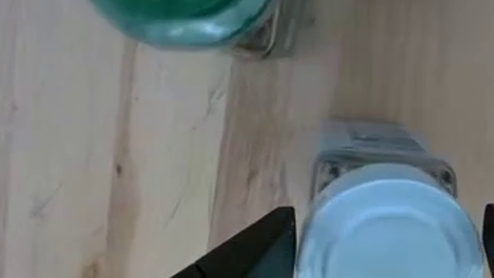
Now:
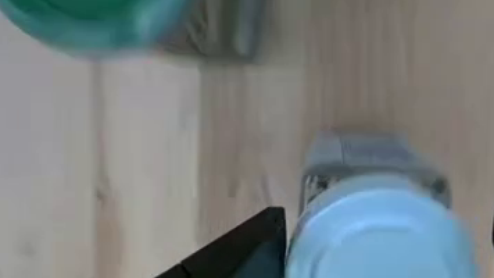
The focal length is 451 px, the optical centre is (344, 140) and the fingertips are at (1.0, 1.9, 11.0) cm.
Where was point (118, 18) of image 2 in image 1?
[196, 19]
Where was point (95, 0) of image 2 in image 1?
out of view
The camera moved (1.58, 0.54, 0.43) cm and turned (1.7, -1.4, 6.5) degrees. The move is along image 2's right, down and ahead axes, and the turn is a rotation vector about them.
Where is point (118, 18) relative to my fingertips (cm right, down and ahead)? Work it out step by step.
Same point in image 1: (196, 19)
Lens distortion: small
Without the rotation = (196, 19) rotated by (-1.7, 1.4, -6.5) degrees = (197, 51)
Shift in x = 197 − 118 = 79 px
Pixels from centre = 197 − 344 = -147 px
Depth = (focal length × move right − pixels from centre × move ahead) / shift = (451 × 1.58 − (-147) × 0.43) / 79 = (712.58 − (-63.21)) / 79 = 775.79 / 79 = 9.8 cm
Right of the camera = (x − centre x) × depth / focal length = (118 − 344) × 9.8 / 451 = -4.9 cm
Down from the camera = (y − centre y) × depth / focal length = (18 − 140) × 9.8 / 451 = -2.7 cm
From the fingertips = (right, down, depth) − fingertips = (-4.9, -2.7, 9.8) − (1.0, 1.9, 11.0) = (-5.9, -4.6, -1.2) cm
Between the fingers? no
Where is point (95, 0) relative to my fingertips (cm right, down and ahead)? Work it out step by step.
Same point in image 1: out of view, so can't triangulate
Estimated depth ≈ 9.2 cm
Right of the camera = (x − centre x) × depth / focal length = (95 − 344) × 9.2 / 451 = -5.1 cm
Down from the camera = (y − centre y) × depth / focal length = (0 − 140) × 9.2 / 451 = -2.9 cm
From the fingertips = (right, down, depth) − fingertips = (-5.1, -2.9, 9.2) − (1.0, 1.9, 11.0) = (-6.1, -4.8, -1.8) cm
Between the fingers? no
